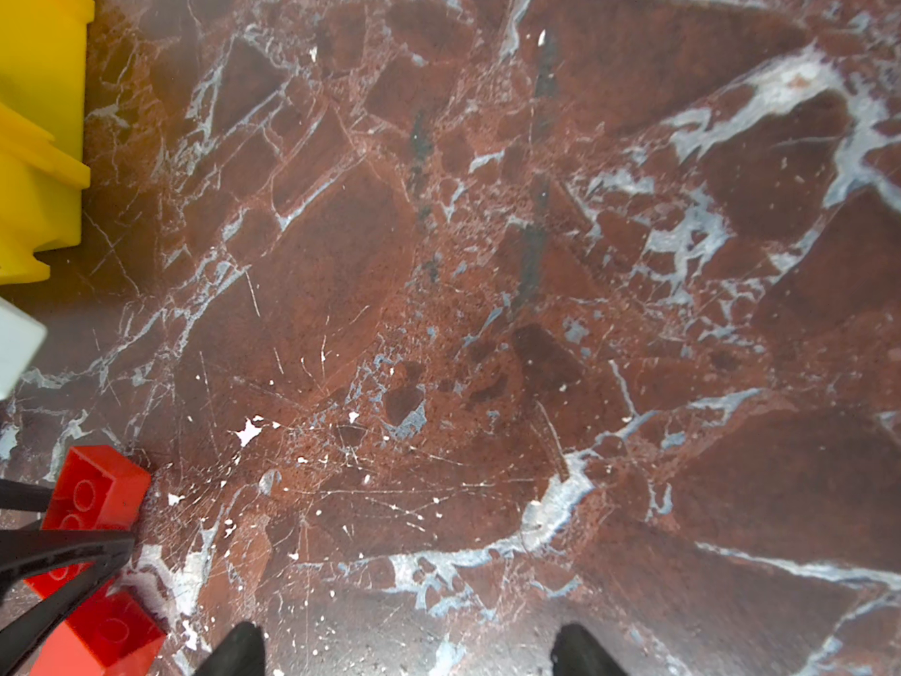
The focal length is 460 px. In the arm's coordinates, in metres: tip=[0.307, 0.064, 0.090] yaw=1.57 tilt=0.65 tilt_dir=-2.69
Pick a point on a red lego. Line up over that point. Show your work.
Red lego: at (98, 654)
Spot straight below the gripper: (474, 549)
Error right in the picture ≈ -0.150 m
Error up in the picture ≈ -0.044 m
Picture right, in the arm's axes = (cos(yaw), sin(yaw)) = (cos(1.57), sin(1.57)) = (0.001, 1.000)
Picture up, in the arm's axes = (-sin(yaw), cos(yaw)) = (-1.000, 0.001)
Move = error right × picture right + error up × picture up = -0.150 × (0.001, 1.000) + (-0.044) × (-1.000, 0.001) = (0.044, -0.150) m
Target = tip + move = (0.307, 0.064) + (0.044, -0.150) = (0.351, -0.086) m
Length of the move = √(0.044² + (-0.150)²) = 0.156 m
Lined up before the move (within 0.02 m)? 0.156 ≥ 0.02, so no
